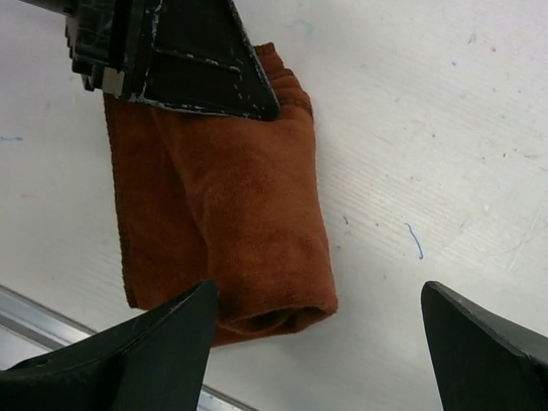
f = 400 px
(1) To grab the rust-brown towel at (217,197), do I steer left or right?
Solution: left
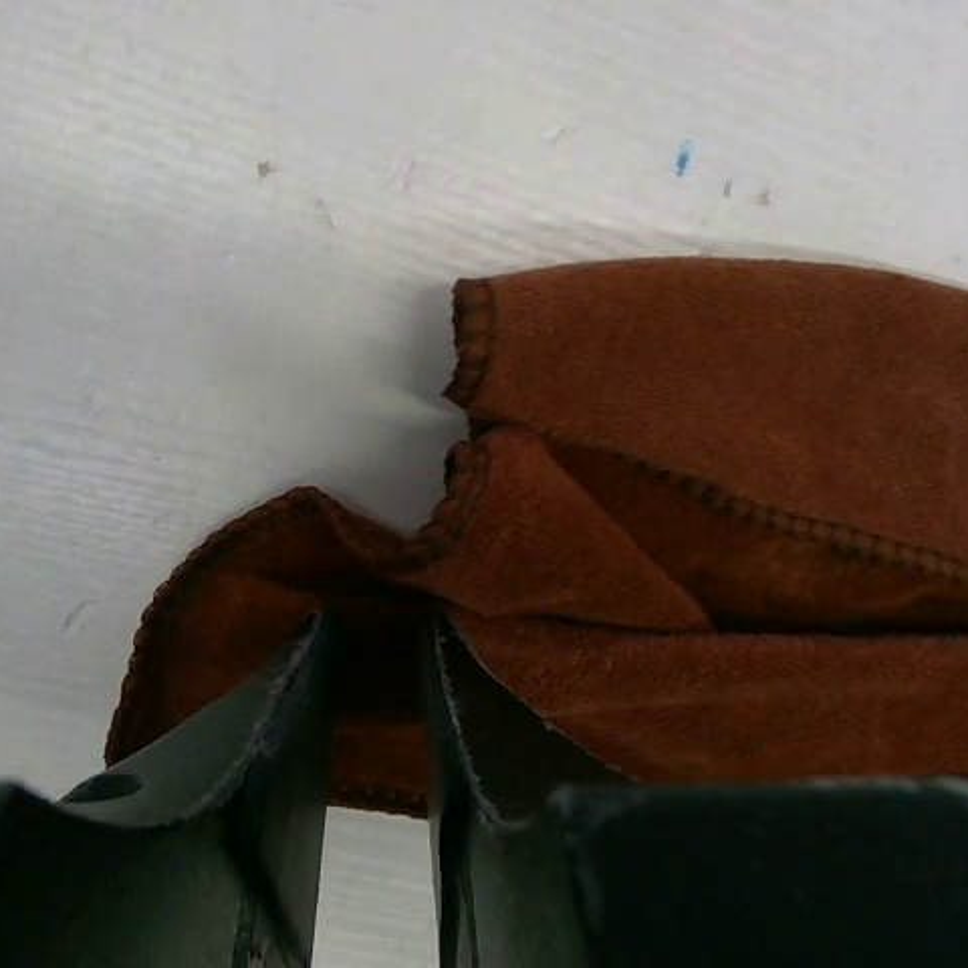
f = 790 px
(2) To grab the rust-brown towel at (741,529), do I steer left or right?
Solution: right
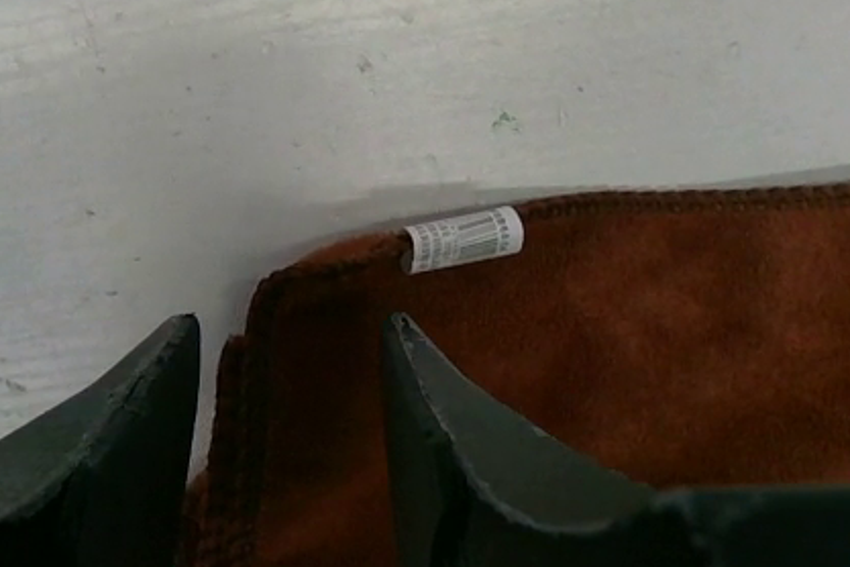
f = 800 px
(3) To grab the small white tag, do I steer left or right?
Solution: right
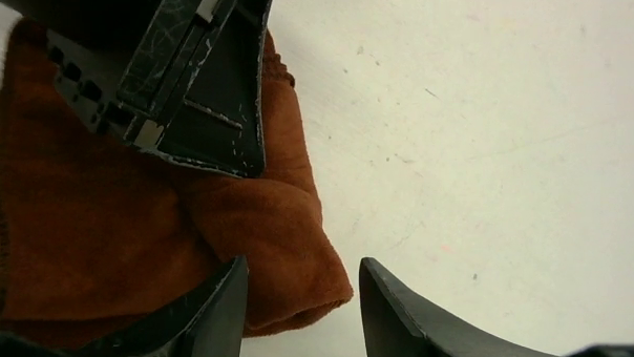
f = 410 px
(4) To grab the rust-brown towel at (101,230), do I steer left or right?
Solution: left
